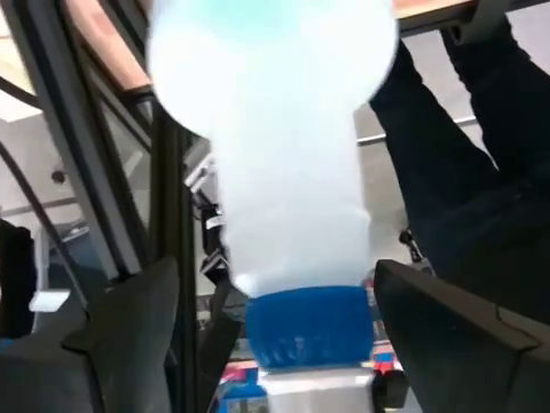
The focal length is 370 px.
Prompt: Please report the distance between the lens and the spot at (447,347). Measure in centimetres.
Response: 7.7 cm.

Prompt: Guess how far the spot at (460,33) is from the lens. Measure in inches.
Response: 12.9 in.

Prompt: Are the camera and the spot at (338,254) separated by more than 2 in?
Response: Yes.

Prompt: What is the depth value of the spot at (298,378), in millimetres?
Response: 88 mm.

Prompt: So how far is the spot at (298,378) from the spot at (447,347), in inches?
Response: 1.3 in.

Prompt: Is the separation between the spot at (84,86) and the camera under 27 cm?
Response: Yes.

